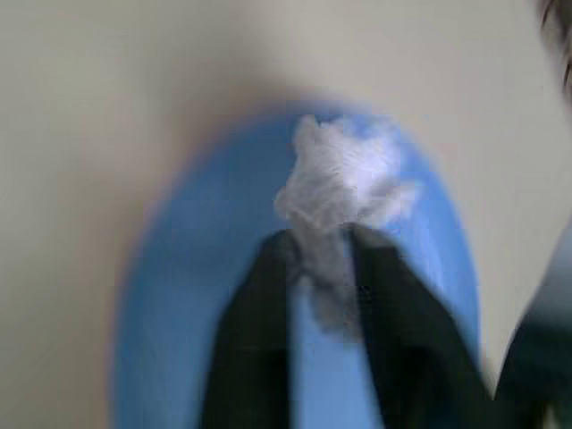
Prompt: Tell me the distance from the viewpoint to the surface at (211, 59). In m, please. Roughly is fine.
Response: 0.16m

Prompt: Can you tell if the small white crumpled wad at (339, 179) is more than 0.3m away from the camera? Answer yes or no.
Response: No

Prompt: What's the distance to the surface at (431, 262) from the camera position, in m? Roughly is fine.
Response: 0.21m

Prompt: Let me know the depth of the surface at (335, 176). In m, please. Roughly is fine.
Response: 0.11m

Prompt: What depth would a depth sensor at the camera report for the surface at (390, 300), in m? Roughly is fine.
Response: 0.07m

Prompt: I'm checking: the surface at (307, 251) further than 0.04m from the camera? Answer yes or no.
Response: Yes

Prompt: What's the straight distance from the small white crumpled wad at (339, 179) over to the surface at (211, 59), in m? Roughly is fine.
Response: 0.09m

